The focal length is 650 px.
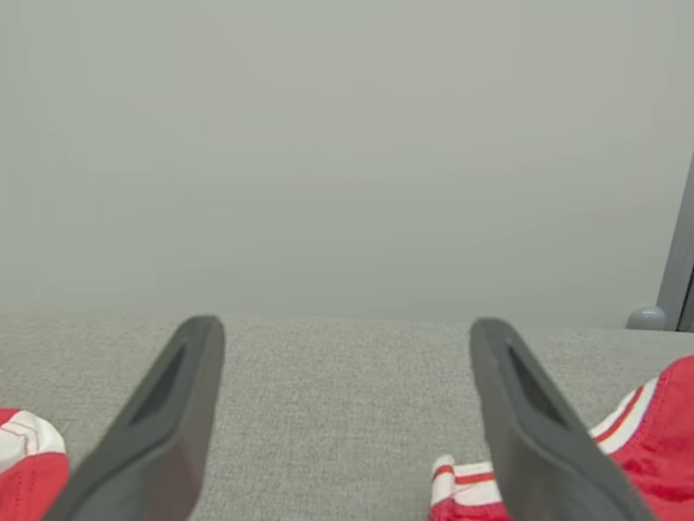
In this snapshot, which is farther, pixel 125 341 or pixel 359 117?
pixel 359 117

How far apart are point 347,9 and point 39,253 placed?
440 mm

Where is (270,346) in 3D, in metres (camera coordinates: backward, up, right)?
(-0.384, -0.052, -0.045)

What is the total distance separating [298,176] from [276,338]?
311 millimetres

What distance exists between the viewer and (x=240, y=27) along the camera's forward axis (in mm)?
625

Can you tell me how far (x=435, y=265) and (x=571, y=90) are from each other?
220 millimetres

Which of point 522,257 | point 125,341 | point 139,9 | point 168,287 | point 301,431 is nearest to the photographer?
point 301,431

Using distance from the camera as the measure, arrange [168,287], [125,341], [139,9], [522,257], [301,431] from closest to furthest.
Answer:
1. [301,431]
2. [125,341]
3. [139,9]
4. [522,257]
5. [168,287]

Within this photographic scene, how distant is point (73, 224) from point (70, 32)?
20.3cm

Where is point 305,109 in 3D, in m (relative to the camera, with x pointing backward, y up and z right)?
(-0.649, 0.147, -0.040)

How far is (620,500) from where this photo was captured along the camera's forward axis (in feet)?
0.225

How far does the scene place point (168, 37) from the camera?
636mm

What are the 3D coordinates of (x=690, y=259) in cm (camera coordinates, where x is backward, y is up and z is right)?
(-66.7, 0.1, 36.0)

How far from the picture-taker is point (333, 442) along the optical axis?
29.5 centimetres

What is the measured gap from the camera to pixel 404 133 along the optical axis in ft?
2.118

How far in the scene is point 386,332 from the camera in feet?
1.365

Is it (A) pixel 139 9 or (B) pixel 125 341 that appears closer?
(B) pixel 125 341

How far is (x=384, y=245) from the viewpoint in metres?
0.696

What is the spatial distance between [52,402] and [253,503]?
5.41 inches

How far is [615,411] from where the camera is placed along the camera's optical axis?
0.310 meters

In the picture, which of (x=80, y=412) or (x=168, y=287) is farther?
(x=168, y=287)

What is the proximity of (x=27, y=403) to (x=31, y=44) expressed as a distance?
1.493 ft

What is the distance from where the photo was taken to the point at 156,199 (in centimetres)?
70.5
